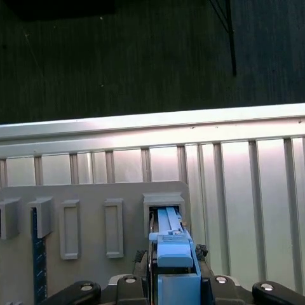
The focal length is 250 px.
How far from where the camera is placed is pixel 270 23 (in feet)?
3.70

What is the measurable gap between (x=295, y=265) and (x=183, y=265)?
22.3 centimetres

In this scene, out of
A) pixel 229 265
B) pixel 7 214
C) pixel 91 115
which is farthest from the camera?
pixel 91 115

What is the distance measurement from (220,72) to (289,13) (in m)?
0.43

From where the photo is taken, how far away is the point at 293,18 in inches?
44.49

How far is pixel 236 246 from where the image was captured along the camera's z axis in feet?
0.90

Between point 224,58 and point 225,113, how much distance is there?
0.95m

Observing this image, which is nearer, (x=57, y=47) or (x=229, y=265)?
(x=229, y=265)

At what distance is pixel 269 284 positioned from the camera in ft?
0.34

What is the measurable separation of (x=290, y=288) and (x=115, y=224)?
20.6cm

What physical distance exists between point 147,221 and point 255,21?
3.952 feet

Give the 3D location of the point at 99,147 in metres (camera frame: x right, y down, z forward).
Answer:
(-0.058, -0.006, 0.277)

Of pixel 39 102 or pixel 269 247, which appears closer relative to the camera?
pixel 269 247

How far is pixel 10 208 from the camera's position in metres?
0.26

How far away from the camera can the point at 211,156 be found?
0.911 feet

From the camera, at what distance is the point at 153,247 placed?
0.466 ft

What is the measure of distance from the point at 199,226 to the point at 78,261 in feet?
0.45

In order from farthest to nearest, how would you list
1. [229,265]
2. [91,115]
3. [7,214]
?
[91,115]
[229,265]
[7,214]

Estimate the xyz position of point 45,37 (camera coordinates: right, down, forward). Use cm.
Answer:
(-47.5, -51.2, 111.7)

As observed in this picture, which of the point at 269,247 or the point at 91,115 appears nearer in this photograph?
the point at 269,247

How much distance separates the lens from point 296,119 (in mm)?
279

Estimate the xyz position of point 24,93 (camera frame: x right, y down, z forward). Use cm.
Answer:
(-56.3, -26.2, 111.3)

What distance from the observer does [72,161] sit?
0.911 ft
